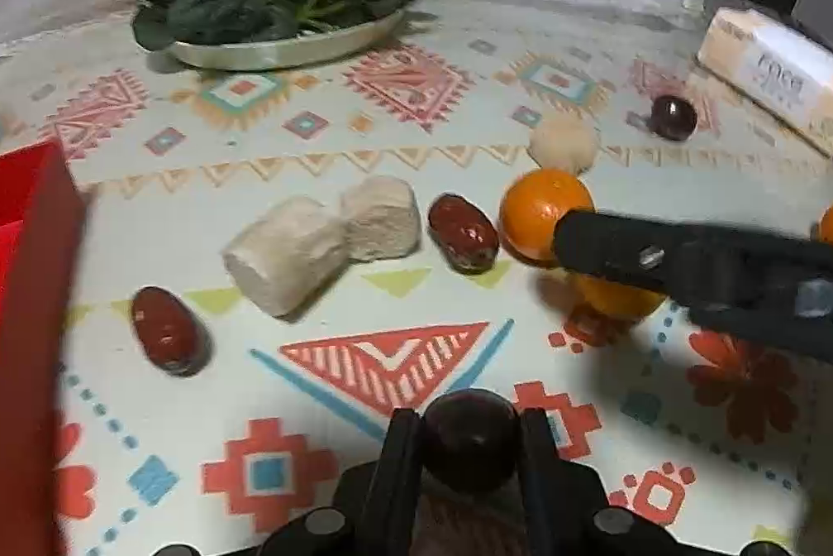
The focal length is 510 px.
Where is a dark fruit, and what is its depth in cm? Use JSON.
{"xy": [177, 344], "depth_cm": 12.7}
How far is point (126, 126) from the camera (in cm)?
20.8
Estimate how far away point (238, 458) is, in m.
0.124
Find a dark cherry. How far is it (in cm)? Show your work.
Pixel: (471, 430)
Edge pixels: (470, 389), (470, 494)
Size in the image = 494 − 389 = 105 px
Real size ≈ 2.5 cm
Depth = focal length × real size / size in the image = 510 × 2.5 / 105 = 12.1 cm
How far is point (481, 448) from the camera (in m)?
0.110
